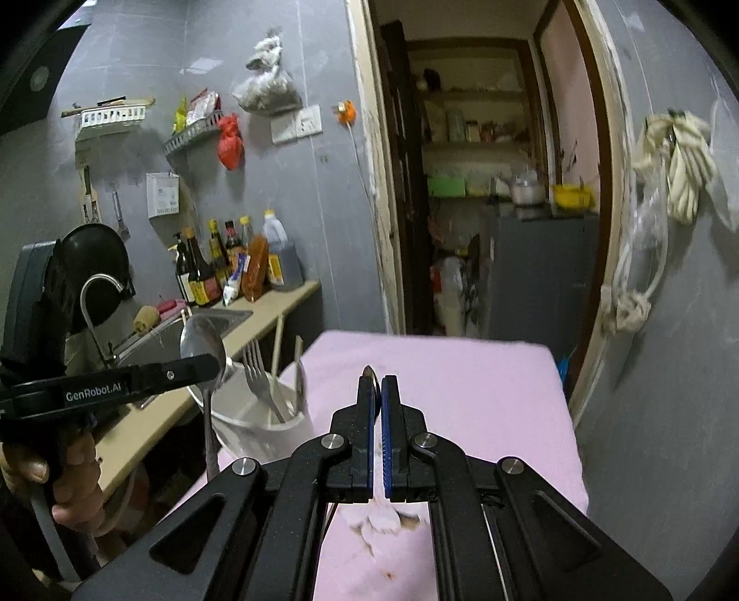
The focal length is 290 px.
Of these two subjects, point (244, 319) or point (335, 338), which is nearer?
point (335, 338)

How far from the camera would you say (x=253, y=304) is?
798mm

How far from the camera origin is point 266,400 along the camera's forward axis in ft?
0.943

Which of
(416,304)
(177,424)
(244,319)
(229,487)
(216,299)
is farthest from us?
(416,304)

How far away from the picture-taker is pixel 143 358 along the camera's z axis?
0.662 meters

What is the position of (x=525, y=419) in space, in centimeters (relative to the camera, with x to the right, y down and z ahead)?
(21.8, 15.1, 34.0)

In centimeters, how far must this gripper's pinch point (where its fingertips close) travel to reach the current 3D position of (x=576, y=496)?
30.8

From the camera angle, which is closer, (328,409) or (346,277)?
(328,409)

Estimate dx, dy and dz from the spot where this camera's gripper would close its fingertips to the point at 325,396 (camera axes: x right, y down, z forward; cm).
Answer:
(-7.2, 9.4, 29.4)

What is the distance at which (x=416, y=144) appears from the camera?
1404 millimetres

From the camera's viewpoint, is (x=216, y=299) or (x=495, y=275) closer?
(x=216, y=299)

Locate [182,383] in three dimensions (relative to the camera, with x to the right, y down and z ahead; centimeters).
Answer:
(-11.9, 4.4, 14.6)

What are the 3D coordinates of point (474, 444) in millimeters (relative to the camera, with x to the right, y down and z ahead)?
(133, 170, 322)

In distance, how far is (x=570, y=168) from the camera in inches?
45.16

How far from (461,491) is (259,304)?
2.685 feet

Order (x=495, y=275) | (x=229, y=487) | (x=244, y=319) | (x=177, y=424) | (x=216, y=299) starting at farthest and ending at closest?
(x=495, y=275) > (x=216, y=299) > (x=244, y=319) > (x=177, y=424) > (x=229, y=487)

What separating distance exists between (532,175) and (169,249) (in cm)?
199.8

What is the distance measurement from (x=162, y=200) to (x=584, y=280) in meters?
1.687

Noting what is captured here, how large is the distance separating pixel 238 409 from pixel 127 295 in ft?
2.501

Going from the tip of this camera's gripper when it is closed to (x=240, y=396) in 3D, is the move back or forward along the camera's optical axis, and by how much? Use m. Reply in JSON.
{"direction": "forward", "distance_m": 0.181}

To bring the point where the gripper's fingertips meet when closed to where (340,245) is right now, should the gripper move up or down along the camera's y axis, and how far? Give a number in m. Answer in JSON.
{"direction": "up", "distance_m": 0.239}

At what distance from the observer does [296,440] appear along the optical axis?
0.798 ft

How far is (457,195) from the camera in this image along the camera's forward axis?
66.48 inches

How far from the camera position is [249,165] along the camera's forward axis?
791 mm

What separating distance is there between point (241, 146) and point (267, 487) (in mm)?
991

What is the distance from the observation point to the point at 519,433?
320 millimetres

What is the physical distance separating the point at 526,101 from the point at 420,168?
100.0 cm
